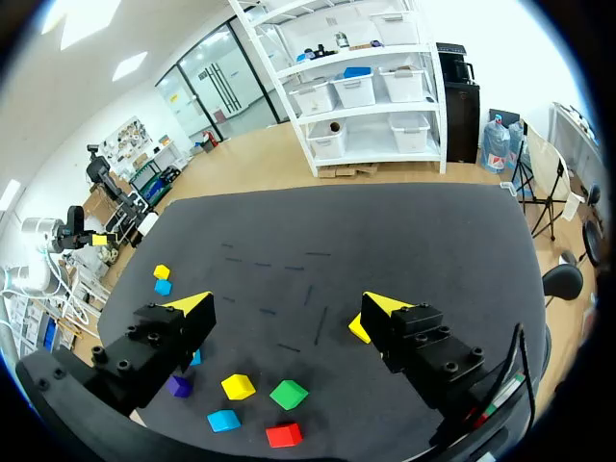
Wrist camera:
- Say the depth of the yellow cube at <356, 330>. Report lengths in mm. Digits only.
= 207
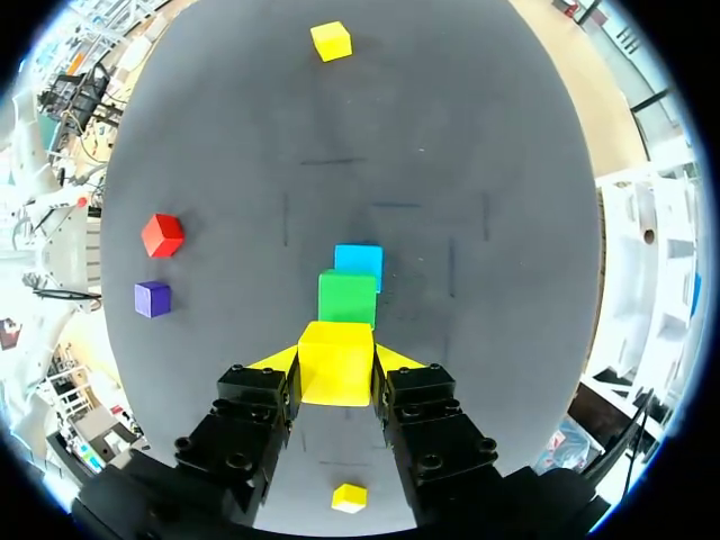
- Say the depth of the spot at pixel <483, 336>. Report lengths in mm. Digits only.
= 170
